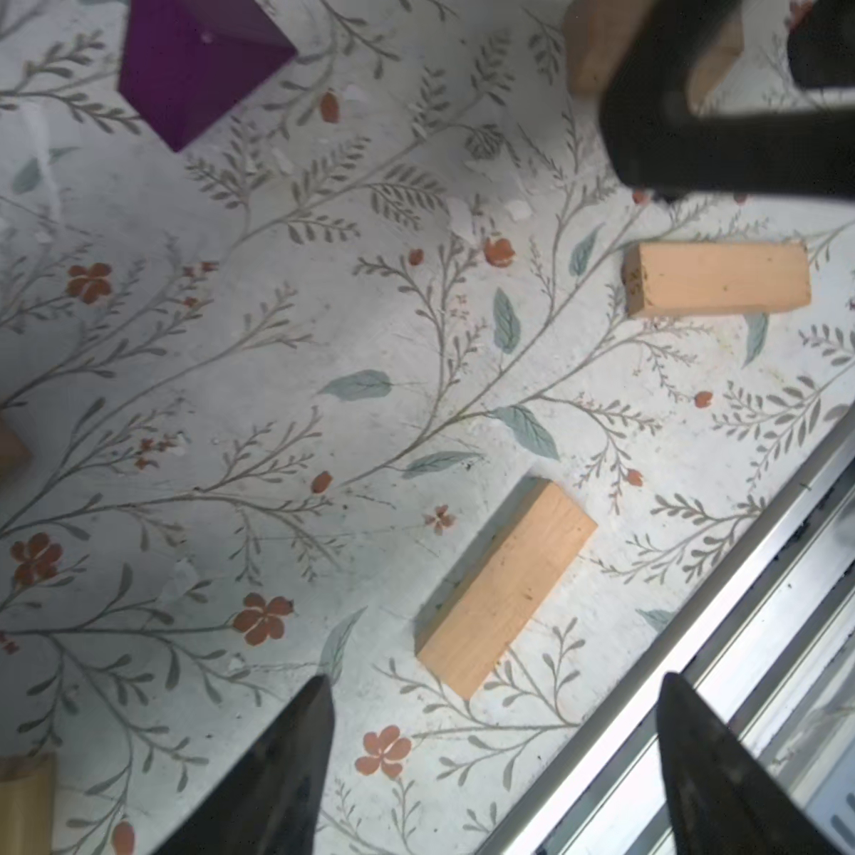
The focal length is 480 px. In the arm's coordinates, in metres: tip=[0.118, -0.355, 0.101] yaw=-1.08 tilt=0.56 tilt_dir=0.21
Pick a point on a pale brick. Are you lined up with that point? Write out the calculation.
Pale brick: pixel (504, 588)
Where the gripper would land: (450, 598)
Gap right in the picture: about 0.019 m
Gap up in the picture: about 0.002 m
Picture right, in the arm's axes = (cos(yaw), sin(yaw)) = (cos(-1.08), sin(-1.08)) = (0.471, -0.882)
Picture up, in the arm's axes = (-sin(yaw), cos(yaw)) = (0.882, 0.471)
Move = gap right * picture right + gap up * picture up = 0.019 * (0.471, -0.882) + 0.002 * (0.882, 0.471) = (0.011, -0.016) m
Target = tip + move = (0.118, -0.355) + (0.011, -0.016) = (0.129, -0.371) m
Length of the move = sqrt(0.011^2 + (-0.016)^2) = 0.019 m
Lined up (within 0.02 m)? 0.019 < 0.02, so yes
